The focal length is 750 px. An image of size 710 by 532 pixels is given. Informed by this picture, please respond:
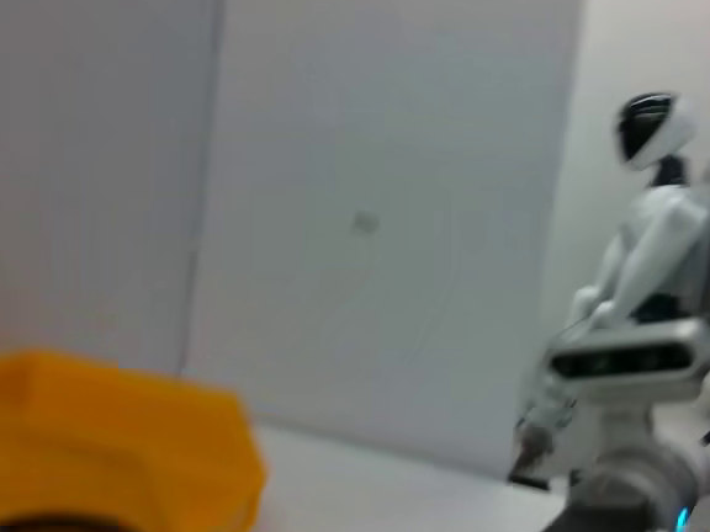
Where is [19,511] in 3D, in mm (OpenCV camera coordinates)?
(-216, 158, 483)

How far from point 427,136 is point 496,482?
1.286 feet

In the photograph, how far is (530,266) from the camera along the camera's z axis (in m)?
0.827

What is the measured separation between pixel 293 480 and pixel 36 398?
25.2cm

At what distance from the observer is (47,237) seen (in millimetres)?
623

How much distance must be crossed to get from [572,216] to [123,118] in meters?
2.061

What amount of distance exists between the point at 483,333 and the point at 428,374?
7.9 cm

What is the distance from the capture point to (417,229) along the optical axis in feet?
2.775

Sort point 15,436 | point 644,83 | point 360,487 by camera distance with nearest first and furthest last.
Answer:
point 15,436 < point 360,487 < point 644,83

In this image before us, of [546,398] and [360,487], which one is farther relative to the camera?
[546,398]

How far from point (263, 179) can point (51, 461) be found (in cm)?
46.8

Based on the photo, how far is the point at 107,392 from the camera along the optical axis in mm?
596

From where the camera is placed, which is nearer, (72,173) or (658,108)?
(72,173)

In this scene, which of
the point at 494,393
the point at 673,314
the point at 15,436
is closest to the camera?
the point at 15,436

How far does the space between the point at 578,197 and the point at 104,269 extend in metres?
2.078

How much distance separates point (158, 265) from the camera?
0.819 m

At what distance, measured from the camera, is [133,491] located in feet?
1.493

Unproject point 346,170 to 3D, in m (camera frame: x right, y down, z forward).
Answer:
(-0.009, -0.109, 0.855)

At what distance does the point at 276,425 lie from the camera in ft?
2.904

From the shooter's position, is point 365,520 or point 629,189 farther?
point 629,189

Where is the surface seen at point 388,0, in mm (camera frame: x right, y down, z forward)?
(37, -292, 831)

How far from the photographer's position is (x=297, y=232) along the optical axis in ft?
2.859

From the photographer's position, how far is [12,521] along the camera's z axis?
369mm
